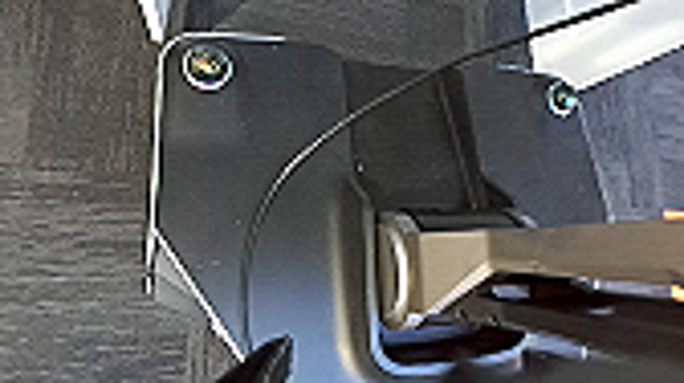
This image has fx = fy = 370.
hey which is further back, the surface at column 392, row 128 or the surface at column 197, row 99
the surface at column 392, row 128
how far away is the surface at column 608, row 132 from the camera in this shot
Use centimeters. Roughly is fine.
approx. 101 centimetres
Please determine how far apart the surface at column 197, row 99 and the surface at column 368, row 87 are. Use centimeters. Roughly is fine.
approx. 25 centimetres
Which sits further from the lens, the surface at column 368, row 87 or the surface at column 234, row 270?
the surface at column 368, row 87
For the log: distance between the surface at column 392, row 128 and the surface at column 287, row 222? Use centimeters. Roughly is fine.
approx. 22 centimetres
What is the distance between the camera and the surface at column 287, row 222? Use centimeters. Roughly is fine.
approx. 41 centimetres
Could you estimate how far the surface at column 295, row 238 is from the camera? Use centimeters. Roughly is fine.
approx. 41 centimetres
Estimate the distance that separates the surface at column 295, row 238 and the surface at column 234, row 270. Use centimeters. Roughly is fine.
approx. 7 centimetres
